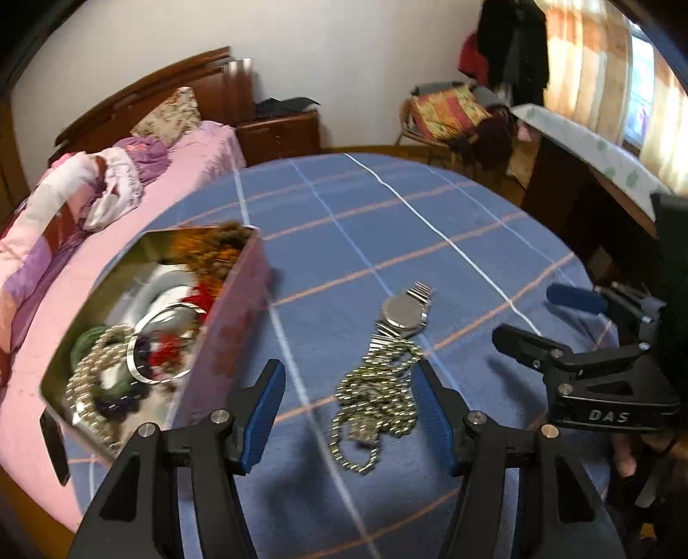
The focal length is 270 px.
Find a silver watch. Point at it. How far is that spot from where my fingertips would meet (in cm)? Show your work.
Where the fingertips would meet: pixel (346, 365), depth ≈ 13.1 cm
Silver watch: pixel (404, 313), depth ≈ 19.1 cm
Forward = object depth - fingertip depth = 19.1 - 13.1 = 6.0 cm
Right of the fingertips ≈ 4.3 cm
Down from the fingertips ≈ -2.3 cm
Total distance = √(forward² + right² + down²) = √(6.0² + 4.3² + (-2.3)²) = 7.7 cm
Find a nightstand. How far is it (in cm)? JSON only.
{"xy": [295, 134], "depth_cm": 142.7}
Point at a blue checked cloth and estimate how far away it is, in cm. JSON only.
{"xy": [345, 243], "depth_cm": 25.4}
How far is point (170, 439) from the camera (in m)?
0.064
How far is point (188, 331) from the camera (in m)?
0.182
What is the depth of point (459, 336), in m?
0.183
